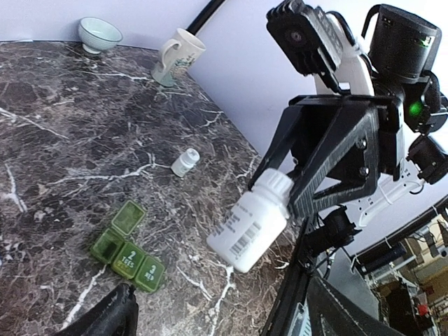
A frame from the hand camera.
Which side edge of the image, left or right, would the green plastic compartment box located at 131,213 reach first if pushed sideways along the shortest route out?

left

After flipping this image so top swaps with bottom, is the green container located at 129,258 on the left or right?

left

